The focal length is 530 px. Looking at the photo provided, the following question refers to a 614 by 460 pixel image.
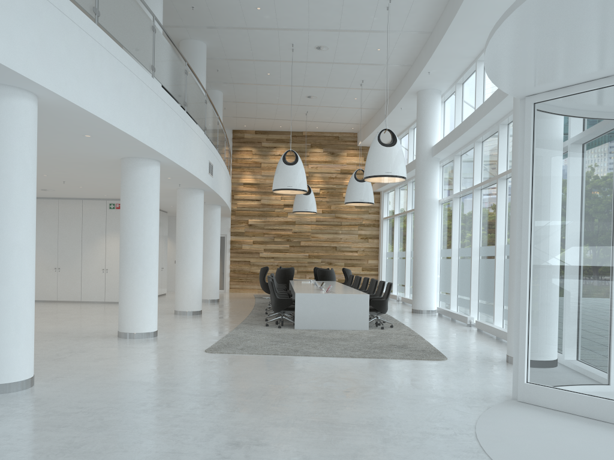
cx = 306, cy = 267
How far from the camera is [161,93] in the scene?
8648 millimetres

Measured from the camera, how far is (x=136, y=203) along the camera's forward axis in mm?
9055

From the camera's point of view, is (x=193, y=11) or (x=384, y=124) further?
(x=384, y=124)

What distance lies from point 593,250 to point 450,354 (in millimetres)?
3603

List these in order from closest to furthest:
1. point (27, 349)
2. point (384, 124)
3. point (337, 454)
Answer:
point (337, 454) < point (27, 349) < point (384, 124)

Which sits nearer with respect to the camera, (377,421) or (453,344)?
(377,421)

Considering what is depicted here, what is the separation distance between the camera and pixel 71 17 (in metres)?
5.81

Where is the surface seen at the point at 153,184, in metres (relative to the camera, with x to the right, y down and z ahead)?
(-2.65, -1.42, 9.21)

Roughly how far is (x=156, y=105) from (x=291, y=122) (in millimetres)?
12541

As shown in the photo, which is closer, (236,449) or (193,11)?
(236,449)

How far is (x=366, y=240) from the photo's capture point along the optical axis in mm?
21991

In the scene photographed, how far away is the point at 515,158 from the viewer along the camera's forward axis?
24.6 feet

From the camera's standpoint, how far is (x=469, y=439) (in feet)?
14.0

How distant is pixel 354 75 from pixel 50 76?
11029mm

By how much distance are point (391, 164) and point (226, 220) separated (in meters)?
12.5

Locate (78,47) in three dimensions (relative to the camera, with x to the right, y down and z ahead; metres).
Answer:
(-2.57, -2.47, 5.98)

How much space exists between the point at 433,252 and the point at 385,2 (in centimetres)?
653

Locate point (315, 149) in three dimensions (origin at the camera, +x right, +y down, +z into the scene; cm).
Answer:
(33, -484, 2191)

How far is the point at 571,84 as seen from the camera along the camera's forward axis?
5022 mm

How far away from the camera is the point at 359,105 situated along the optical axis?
18007mm

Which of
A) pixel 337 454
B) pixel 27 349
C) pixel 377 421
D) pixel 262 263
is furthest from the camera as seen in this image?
pixel 262 263

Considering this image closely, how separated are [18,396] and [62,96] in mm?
3139

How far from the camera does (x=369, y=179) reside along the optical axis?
10.9 metres
